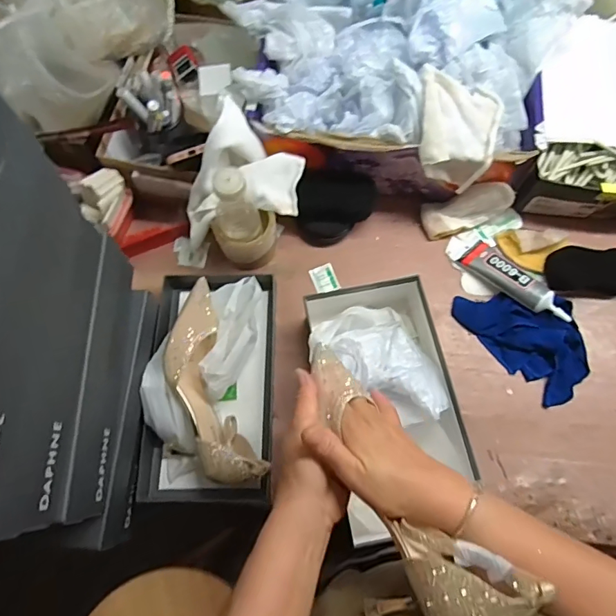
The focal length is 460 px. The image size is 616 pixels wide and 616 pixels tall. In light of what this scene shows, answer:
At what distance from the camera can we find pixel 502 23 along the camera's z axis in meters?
0.652

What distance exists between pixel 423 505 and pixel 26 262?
14.33 inches

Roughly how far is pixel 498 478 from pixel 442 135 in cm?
44.5

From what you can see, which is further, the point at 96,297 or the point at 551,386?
the point at 551,386

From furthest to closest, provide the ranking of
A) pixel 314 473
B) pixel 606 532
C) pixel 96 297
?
pixel 606 532
pixel 96 297
pixel 314 473

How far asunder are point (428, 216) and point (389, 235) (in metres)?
0.066

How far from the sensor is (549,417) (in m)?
0.632

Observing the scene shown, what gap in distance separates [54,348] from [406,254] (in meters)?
0.494

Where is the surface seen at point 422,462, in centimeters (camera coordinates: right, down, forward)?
(8.9, 12.0, 36.9)

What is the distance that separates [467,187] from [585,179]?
209 millimetres

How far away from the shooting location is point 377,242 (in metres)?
0.720

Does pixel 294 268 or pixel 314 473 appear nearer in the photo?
pixel 314 473

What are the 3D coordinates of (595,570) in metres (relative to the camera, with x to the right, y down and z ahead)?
(0.199, 0.181, 0.331)

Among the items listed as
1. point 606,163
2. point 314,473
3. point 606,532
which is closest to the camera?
point 314,473

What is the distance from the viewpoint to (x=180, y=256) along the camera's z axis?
2.363 ft

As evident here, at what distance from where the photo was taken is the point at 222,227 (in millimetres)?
655

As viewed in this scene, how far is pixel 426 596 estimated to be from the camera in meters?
0.325

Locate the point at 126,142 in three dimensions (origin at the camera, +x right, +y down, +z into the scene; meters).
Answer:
(-0.290, -0.266, 0.731)

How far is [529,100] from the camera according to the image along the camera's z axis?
629 mm

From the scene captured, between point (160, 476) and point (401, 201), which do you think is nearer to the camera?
point (160, 476)

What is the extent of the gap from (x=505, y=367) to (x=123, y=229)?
0.611 meters

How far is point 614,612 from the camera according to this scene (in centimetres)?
31.2

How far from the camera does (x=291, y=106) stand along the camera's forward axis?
615 mm
